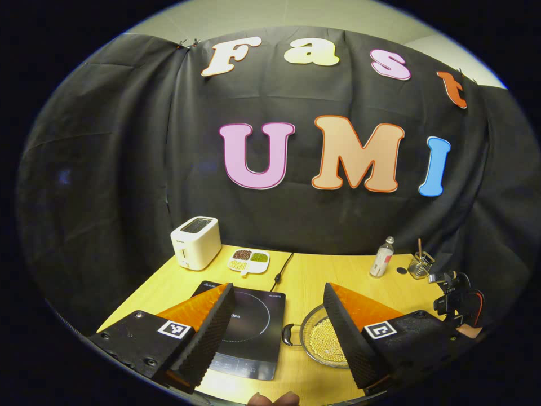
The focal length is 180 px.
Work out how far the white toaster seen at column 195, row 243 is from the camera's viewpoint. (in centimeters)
56.4 cm

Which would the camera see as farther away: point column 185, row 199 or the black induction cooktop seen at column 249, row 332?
point column 185, row 199

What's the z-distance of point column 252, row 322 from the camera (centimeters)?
35.1 cm

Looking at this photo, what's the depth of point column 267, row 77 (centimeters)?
56.4 cm

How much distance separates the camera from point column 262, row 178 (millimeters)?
694 mm

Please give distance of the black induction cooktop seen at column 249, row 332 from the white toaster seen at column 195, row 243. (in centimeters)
37.2 cm

